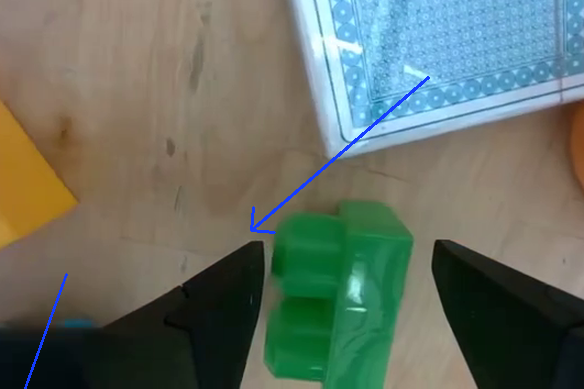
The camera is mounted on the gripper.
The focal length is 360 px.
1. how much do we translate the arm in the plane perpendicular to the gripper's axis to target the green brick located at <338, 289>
4 mm to the left, 6 mm down
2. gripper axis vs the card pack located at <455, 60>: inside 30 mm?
nope
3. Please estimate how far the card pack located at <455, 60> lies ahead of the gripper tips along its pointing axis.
13 mm
